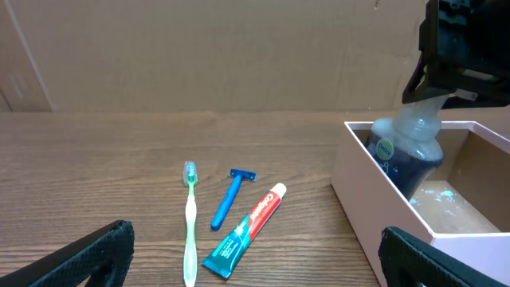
Suppose the arm on whichever side of the frame is closer handles the box near (454, 215). Is that the left-side arm?

no

Relative to the toothbrush near (190, 174), is a leftward gripper move in the camera view a move toward or away from it?

toward

